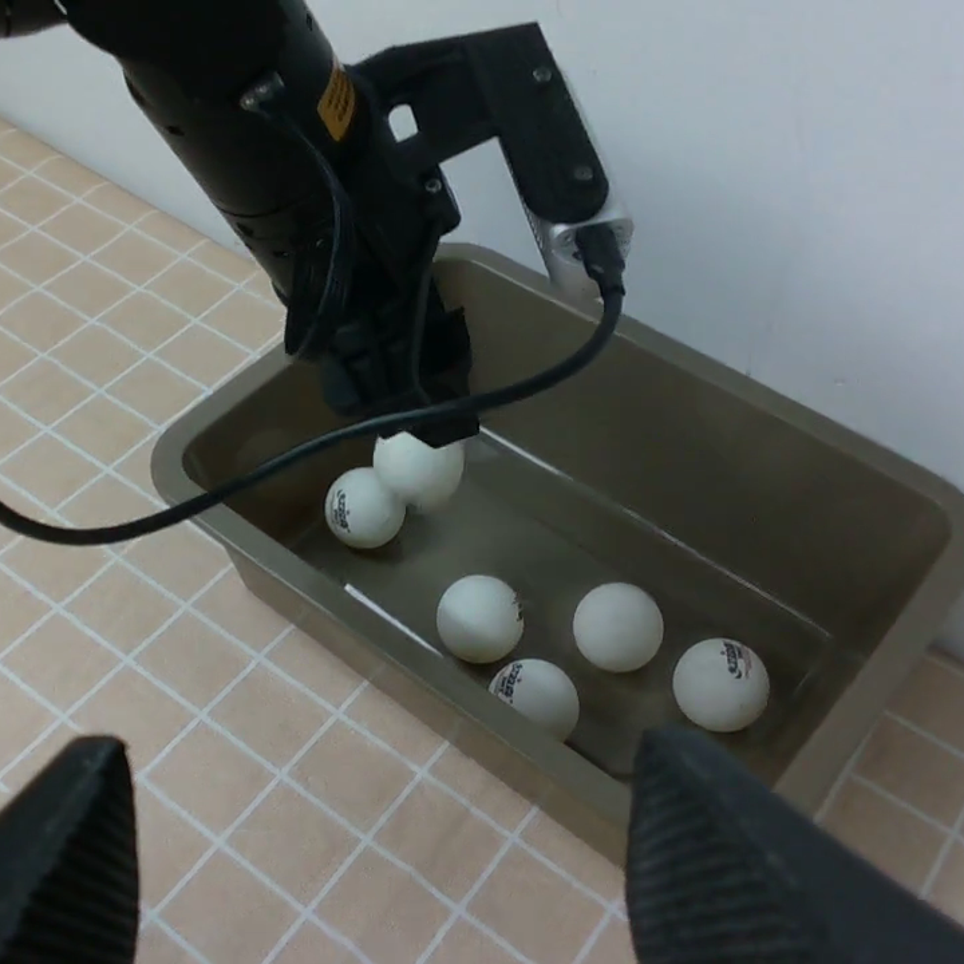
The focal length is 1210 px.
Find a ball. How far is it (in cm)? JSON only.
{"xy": [722, 687], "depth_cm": 51.9}
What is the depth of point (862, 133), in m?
0.464
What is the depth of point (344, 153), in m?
0.356
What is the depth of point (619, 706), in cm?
55.1
